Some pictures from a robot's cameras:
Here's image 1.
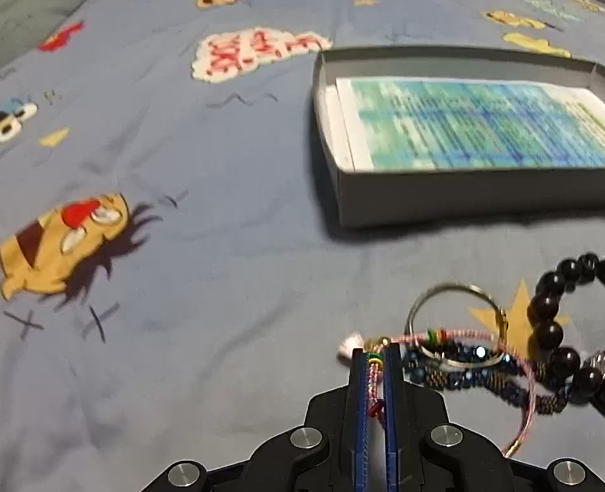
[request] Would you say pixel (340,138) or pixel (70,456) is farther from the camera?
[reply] pixel (340,138)
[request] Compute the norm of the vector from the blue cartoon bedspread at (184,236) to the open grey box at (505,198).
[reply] about 6.8 inches
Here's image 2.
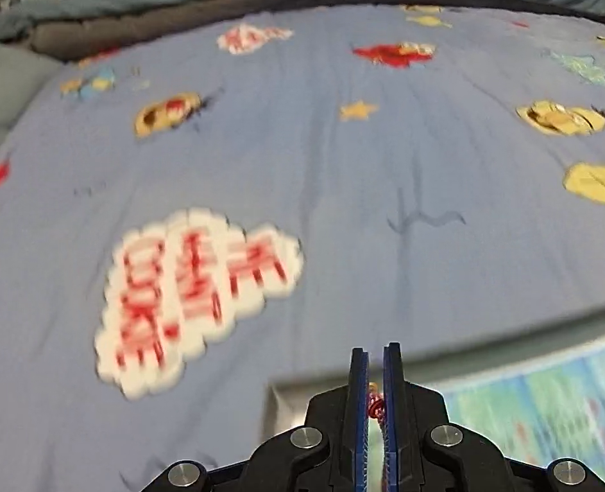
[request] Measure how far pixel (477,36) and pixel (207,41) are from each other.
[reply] about 20.2 inches
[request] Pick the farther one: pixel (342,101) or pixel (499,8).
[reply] pixel (499,8)
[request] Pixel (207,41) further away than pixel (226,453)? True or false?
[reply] true
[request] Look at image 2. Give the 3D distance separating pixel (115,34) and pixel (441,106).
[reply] about 32.1 inches
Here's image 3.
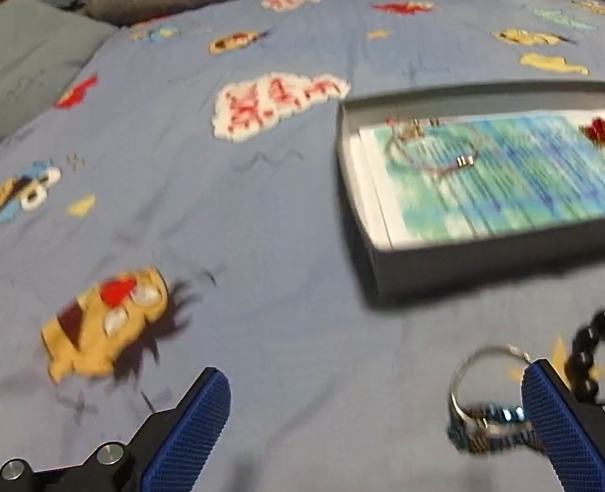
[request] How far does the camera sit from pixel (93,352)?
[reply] about 8.2 inches
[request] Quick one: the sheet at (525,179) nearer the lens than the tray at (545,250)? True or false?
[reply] false
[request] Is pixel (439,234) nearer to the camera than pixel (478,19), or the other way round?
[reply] pixel (439,234)
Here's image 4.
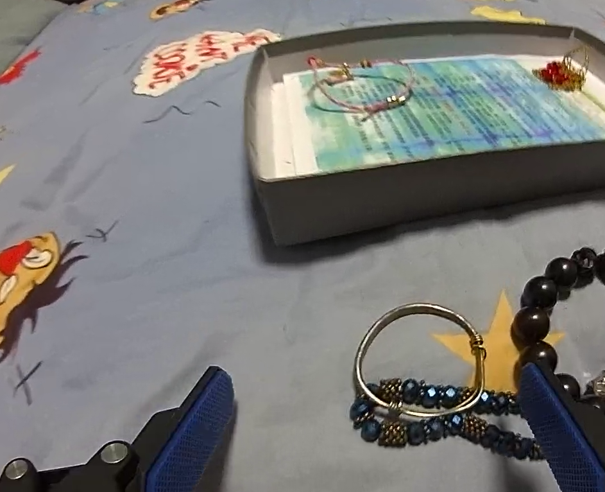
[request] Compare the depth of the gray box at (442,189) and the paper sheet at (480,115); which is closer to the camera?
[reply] the gray box
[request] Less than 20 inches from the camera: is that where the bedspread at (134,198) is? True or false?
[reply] true
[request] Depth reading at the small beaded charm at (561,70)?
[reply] about 10.1 inches
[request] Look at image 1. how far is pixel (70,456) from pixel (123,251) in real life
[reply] about 4.2 inches
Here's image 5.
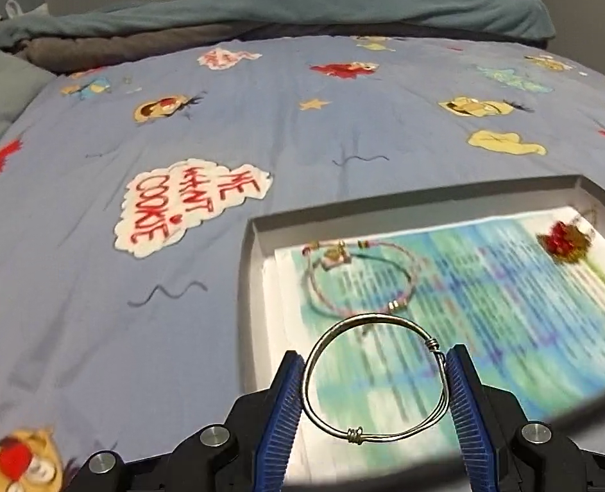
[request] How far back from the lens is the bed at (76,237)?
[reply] about 12.9 inches
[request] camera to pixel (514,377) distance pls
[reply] about 7.4 inches
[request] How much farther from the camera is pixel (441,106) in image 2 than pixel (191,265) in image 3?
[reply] 6.1 inches
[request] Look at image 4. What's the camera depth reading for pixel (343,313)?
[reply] about 5.9 inches
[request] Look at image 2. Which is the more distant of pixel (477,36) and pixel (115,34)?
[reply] pixel (115,34)
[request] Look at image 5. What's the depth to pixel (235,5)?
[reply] about 37.2 inches
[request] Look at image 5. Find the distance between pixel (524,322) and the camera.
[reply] about 8.6 inches
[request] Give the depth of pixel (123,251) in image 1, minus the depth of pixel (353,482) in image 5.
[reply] 2.6 inches
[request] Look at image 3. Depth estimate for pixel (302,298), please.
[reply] about 8.6 inches
